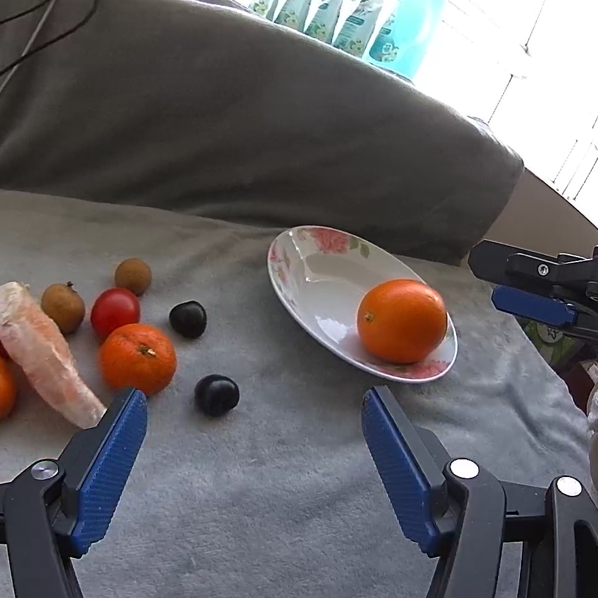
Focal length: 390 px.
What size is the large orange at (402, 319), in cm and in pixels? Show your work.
Real size ≈ 6.4 cm
Edges: (402, 278), (402, 365)
Apparent size = 365 - 278 = 87 px
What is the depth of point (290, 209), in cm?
42.0
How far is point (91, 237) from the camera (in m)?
0.285
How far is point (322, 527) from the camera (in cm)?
17.2
